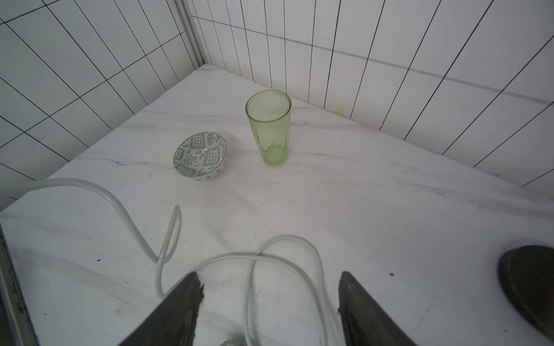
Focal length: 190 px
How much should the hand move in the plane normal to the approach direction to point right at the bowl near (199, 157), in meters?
left 0.175 m, down 0.091 m

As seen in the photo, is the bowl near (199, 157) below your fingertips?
no

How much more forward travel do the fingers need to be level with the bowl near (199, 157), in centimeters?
37.1 cm

